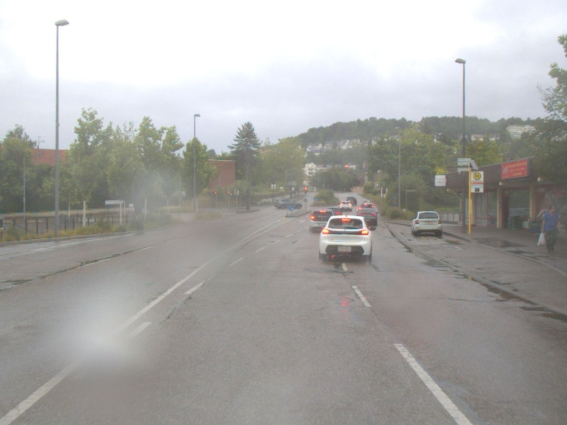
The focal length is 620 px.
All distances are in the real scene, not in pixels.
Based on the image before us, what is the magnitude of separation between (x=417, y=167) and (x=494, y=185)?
120 feet

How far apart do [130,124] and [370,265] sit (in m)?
25.3

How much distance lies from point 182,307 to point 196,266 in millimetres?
6749

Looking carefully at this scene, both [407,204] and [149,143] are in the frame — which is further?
[407,204]

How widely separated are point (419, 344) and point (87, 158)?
2874 cm

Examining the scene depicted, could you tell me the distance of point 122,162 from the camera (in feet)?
128

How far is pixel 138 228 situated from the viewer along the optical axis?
37.3 meters

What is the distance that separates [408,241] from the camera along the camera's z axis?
30.8 m

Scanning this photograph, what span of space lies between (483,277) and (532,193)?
25.3m

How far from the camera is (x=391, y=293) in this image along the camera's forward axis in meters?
11.9

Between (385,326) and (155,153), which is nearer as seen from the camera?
(385,326)

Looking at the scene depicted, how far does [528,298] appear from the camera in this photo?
11.8 meters

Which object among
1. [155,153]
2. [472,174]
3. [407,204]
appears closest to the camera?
[472,174]

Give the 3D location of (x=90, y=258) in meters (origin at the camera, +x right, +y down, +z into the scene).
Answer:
(-6.03, 1.37, 19.31)

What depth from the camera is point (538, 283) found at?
45.6ft

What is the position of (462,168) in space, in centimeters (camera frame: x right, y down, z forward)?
(1098, -256, 3779)

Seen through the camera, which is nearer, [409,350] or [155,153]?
[409,350]

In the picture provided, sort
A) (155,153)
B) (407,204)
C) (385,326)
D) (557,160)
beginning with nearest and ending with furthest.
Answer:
(385,326)
(557,160)
(155,153)
(407,204)

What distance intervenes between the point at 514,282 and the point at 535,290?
5.16 feet

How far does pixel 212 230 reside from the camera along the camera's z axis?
38512 mm

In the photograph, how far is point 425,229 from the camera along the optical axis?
125 feet

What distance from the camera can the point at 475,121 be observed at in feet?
122

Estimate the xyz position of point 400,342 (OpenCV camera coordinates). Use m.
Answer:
(1.40, 1.48, 7.40)
